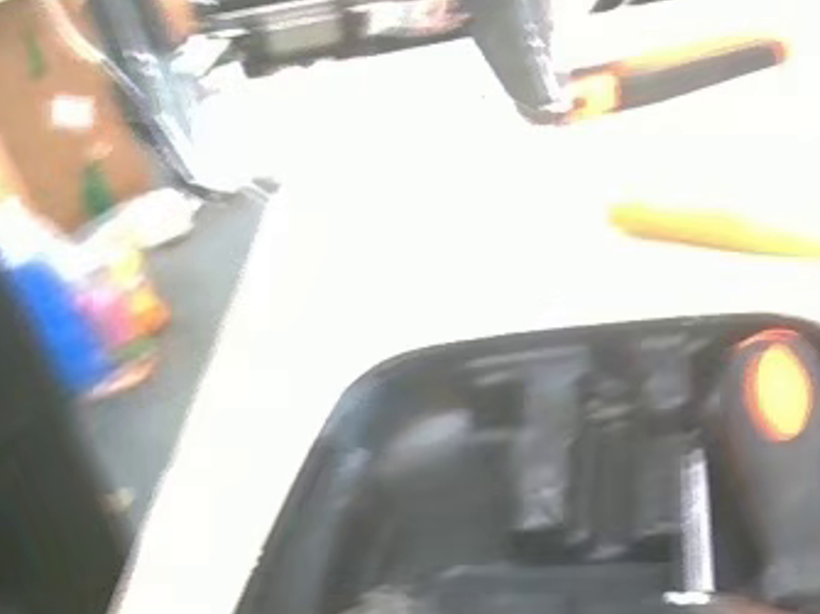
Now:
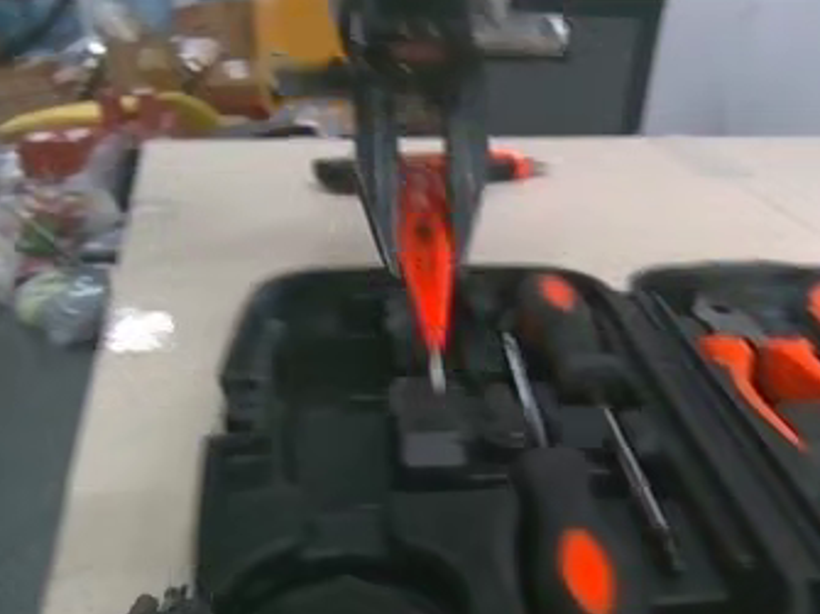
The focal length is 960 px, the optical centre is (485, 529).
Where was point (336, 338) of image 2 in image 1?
[458, 457]
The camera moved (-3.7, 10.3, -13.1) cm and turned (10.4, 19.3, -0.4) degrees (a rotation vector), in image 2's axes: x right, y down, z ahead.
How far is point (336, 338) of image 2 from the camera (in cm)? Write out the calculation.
Same point in image 1: (458, 457)
Lens distortion: small
With the camera's turn undone = (458, 457) rotated by (-10.4, -19.3, 0.4) degrees = (117, 633)
Shift in y = 633 - 338 = 295 px
Pixels from centre = 633 - 529 = 104 px
Depth = (focal length * move down - pixels from centre * move ahead) / shift = (960 * 10.3 - 104 * (-13.1)) / 295 = (9888 - (-1362.4)) / 295 = 11250.4 / 295 = 38.1 cm
